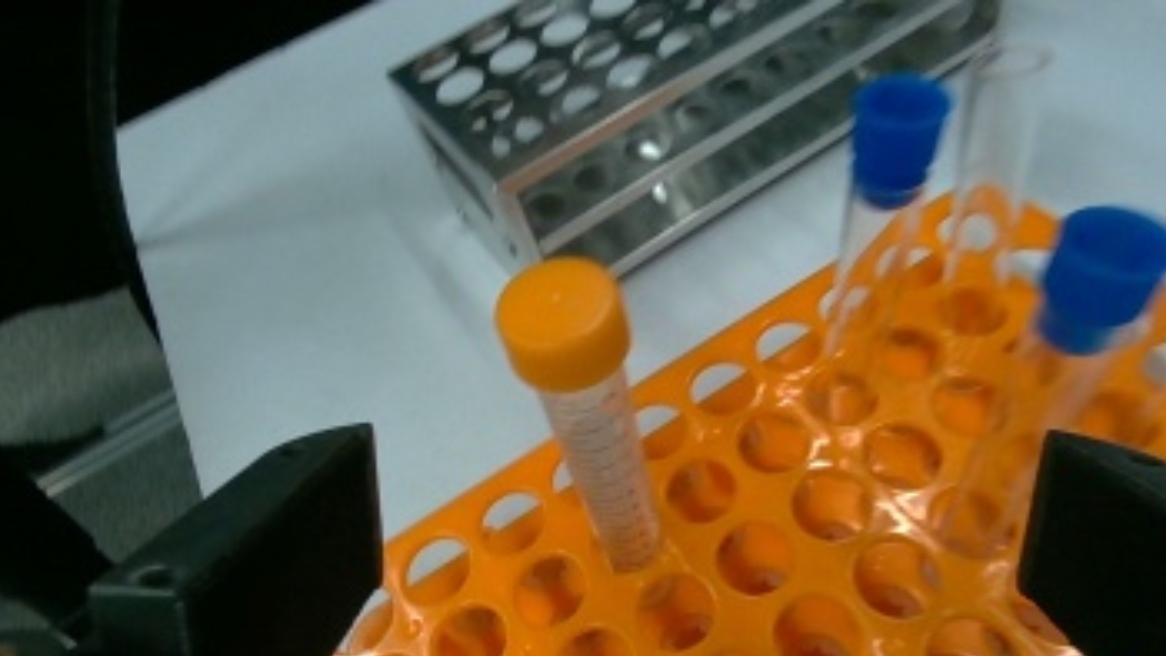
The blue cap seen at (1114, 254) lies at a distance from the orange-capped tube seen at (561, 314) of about 8.1 centimeters.
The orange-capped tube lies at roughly 11.2 centimeters from the camera.
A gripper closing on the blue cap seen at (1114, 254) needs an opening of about 1.4 centimeters.
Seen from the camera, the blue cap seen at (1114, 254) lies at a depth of 10.4 centimeters.
